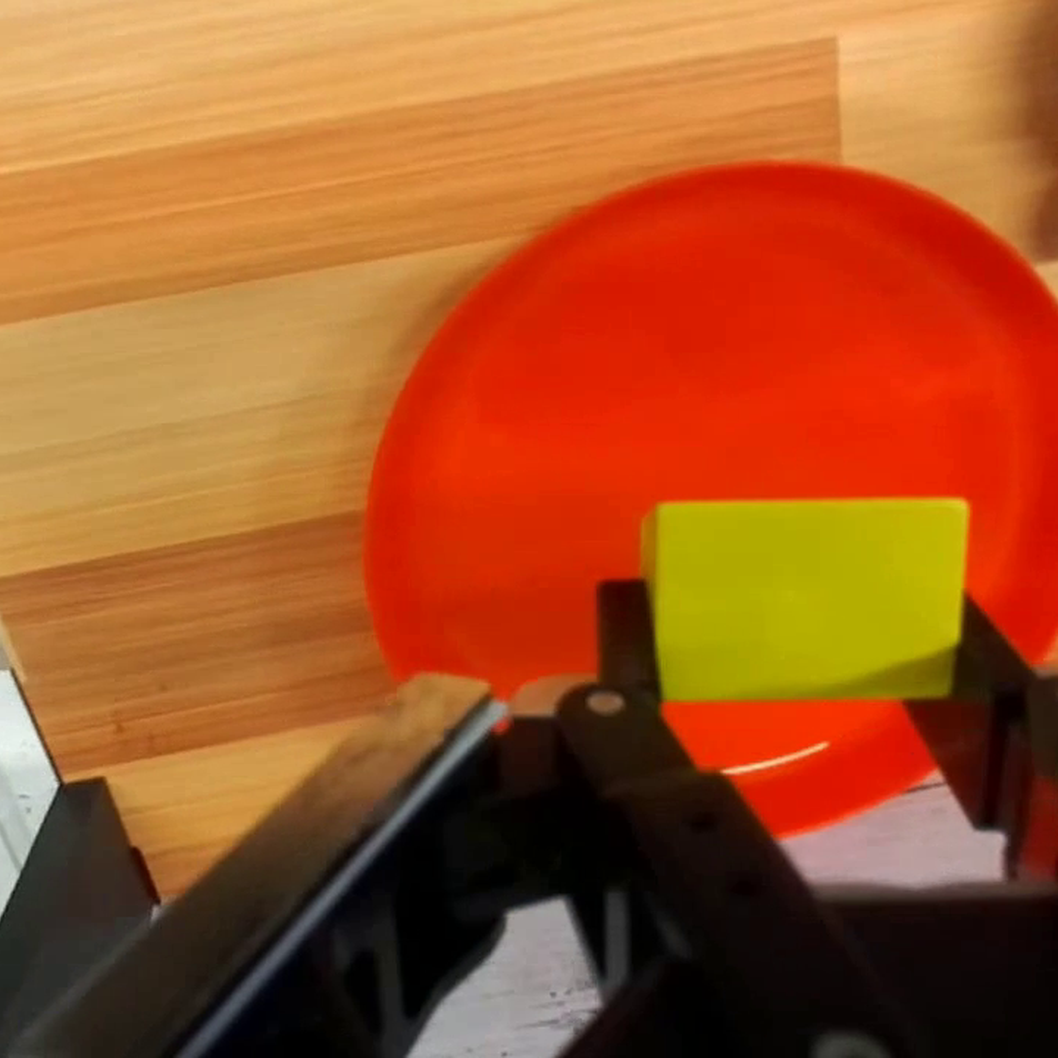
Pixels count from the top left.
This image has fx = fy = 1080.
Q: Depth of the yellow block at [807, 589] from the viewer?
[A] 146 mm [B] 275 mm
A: A
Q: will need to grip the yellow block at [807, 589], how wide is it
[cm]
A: 2.7 cm
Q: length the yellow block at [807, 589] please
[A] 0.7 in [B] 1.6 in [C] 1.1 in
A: B
